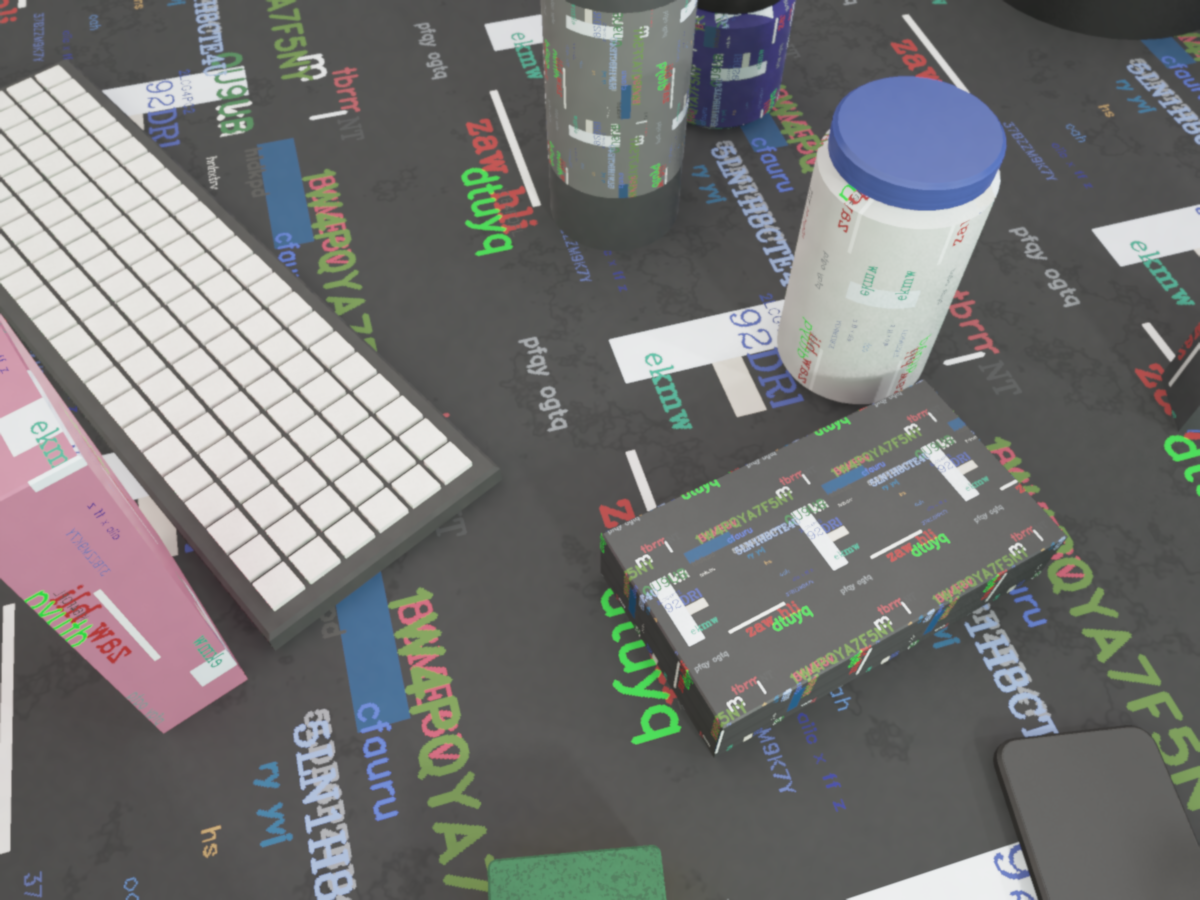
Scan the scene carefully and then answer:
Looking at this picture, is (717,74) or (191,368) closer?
(191,368)

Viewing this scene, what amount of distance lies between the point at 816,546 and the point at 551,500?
0.130m

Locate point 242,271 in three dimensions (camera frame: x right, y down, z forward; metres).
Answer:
(-0.194, -0.097, 0.560)

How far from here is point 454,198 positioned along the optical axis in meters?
0.617

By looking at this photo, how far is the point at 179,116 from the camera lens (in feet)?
2.158

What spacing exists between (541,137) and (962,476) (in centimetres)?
34.2

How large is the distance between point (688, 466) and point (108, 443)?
0.283 m

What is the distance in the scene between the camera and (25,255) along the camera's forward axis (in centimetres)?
56.9

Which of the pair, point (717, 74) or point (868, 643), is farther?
point (717, 74)

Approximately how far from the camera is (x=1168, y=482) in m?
0.506

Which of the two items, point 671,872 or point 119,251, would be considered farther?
point 119,251

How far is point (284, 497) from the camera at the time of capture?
19.03 inches

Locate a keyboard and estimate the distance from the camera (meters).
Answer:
[213, 364], 0.524 meters

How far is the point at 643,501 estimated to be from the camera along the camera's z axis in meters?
0.499

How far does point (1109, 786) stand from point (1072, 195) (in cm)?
36.2

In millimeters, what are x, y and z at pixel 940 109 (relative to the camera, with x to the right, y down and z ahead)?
(144, -144, 436)

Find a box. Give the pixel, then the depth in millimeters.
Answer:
[823, 561], 439 millimeters

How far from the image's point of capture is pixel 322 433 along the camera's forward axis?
50.0cm

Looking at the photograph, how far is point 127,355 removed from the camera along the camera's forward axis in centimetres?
52.8
